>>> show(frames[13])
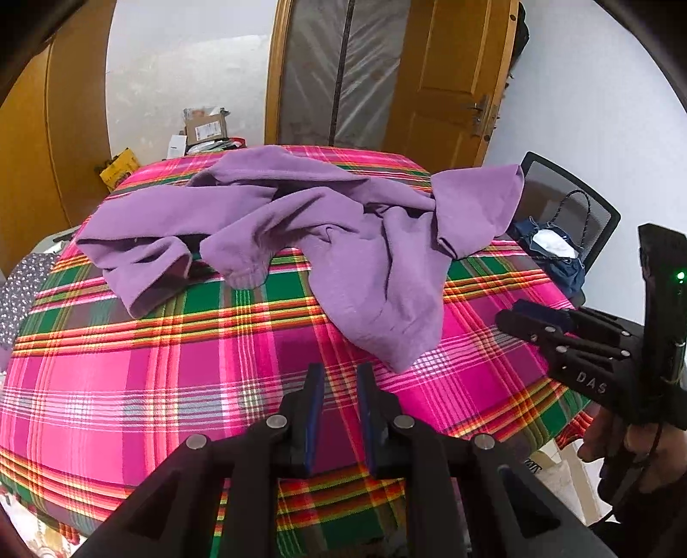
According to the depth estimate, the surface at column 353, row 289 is 0.218 m from the camera.
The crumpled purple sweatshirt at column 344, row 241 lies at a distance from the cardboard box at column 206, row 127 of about 1.257 m.
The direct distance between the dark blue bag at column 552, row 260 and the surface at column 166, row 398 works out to 0.862 m.
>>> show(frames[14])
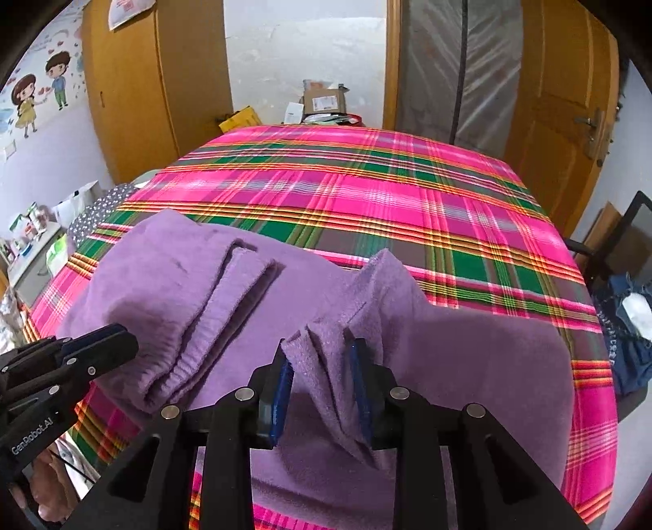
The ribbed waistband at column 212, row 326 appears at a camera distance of 0.154 m.
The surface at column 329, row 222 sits 0.266 m from the camera.
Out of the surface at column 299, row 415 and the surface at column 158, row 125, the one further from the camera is the surface at column 158, row 125.
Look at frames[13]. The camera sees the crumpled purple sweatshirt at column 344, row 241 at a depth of 0.236 m.
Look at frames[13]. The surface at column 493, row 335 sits 0.230 m from the camera.
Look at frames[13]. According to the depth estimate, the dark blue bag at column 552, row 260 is 0.568 m from the camera.
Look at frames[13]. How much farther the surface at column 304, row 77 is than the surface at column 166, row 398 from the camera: 1.025 m.
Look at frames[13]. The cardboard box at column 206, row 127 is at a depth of 0.956 m.
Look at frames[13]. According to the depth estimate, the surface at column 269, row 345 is 0.197 m from the camera.
